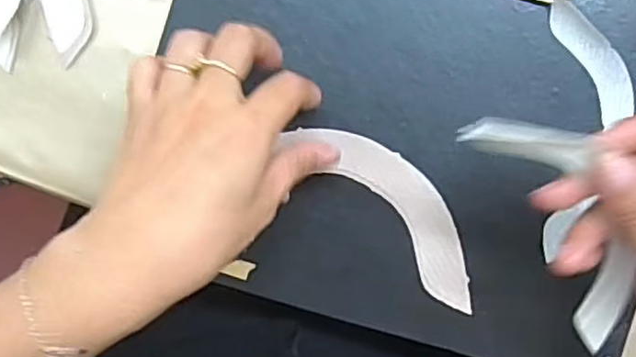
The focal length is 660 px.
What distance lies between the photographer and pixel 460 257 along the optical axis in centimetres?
38.0

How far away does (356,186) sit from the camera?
37.5 centimetres

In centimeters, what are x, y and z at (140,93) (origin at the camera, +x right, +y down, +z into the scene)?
(-8.3, -4.1, 31.3)

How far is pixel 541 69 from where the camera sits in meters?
0.370

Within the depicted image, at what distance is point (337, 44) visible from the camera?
36.9 cm

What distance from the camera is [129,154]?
300mm

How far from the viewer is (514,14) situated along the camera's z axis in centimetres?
36.5

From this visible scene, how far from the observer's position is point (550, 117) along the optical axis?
1.228ft

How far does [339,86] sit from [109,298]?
0.169 meters

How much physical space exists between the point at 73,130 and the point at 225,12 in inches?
4.45

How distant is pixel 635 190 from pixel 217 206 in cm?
17.8

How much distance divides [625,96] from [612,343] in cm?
14.4

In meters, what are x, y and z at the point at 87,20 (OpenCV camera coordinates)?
(-0.132, -0.092, 0.385)

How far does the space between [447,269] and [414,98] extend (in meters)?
0.100

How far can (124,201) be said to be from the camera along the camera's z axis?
28.6 cm

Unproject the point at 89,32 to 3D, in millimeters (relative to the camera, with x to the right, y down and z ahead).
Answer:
(-132, -86, 387)

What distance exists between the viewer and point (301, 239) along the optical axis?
38.0cm

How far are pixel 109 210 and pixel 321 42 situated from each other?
0.493 feet
